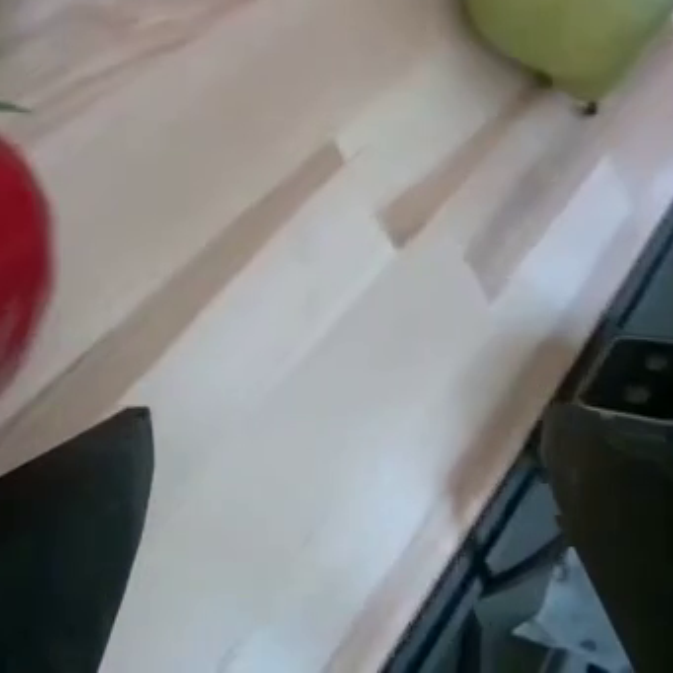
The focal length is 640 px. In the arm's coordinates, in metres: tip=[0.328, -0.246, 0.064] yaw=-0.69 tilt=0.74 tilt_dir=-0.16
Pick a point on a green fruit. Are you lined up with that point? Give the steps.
Green fruit: at (571, 14)
Where the gripper would land if it went straight down: (159, 399)
Error right in the picture ≈ 0.130 m
Error up in the picture ≈ 0.123 m
Picture right, in the arm's axes = (cos(yaw), sin(yaw)) = (cos(-0.69), sin(-0.69)) = (0.771, -0.637)
Picture up, in the arm's axes = (-sin(yaw), cos(yaw)) = (0.637, 0.771)
Move = error right × picture right + error up × picture up = 0.130 × (0.771, -0.637) + 0.123 × (0.637, 0.771) = (0.179, 0.012) m
New position = tip + move = (0.328, -0.246) + (0.179, 0.012) = (0.507, -0.234) m
Distance to move = √(0.179² + 0.012²) = 0.179 m
Lined up (within 0.02 m)? 0.179 ≥ 0.02, so no
